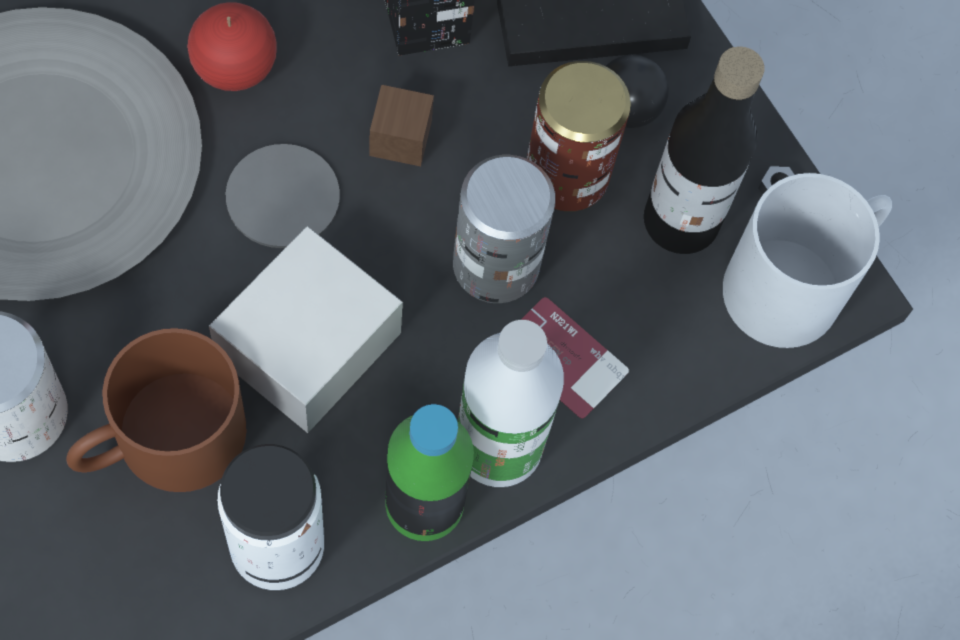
| the mug at pixel column 807, row 249 real-world length | 0.14 meters |
| width across the mug at pixel column 807, row 249 | 0.09 meters |
| the box at pixel column 307, row 328 grasp width | 0.12 meters |
